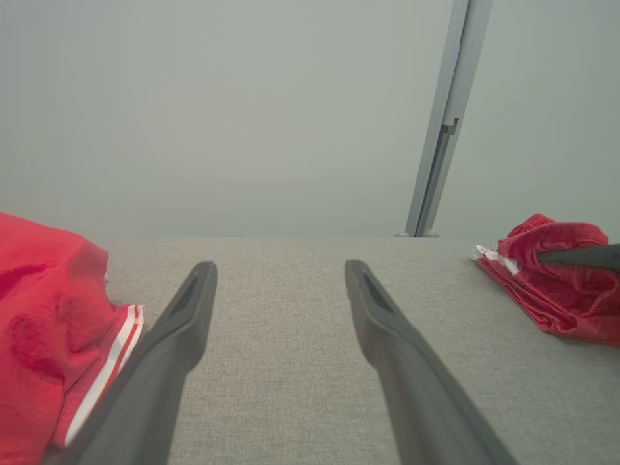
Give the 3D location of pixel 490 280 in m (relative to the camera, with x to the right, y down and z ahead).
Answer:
(0.191, 0.051, 0.360)

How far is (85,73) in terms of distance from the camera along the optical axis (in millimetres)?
542

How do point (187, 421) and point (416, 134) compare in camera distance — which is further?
point (416, 134)

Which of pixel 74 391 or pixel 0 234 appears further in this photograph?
pixel 0 234

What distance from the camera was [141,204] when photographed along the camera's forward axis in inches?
26.21

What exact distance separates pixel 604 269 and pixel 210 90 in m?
0.609

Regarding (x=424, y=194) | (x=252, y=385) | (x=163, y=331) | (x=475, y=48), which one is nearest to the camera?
(x=163, y=331)

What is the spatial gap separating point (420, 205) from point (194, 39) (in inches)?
22.67

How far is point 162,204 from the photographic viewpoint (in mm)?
674

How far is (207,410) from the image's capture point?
0.667ft

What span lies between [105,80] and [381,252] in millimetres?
568

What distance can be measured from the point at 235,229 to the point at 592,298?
1.971 ft

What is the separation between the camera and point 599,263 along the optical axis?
270 mm

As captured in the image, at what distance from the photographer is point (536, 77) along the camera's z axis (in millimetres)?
660

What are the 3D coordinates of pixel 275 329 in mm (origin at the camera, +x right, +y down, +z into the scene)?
(-29, 80, 269)

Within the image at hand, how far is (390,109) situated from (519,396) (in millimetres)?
554

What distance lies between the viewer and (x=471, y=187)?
75.8cm

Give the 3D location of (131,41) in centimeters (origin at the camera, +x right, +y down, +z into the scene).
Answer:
(-31.3, -33.7, 53.3)

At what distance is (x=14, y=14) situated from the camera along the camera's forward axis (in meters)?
0.480

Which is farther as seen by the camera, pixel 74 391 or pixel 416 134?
pixel 416 134

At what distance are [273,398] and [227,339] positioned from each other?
6.4cm

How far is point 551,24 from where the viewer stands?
61.8 centimetres

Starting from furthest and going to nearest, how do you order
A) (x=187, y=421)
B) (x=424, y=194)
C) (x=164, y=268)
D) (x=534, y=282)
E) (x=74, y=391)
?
(x=424, y=194) > (x=164, y=268) > (x=534, y=282) > (x=187, y=421) > (x=74, y=391)
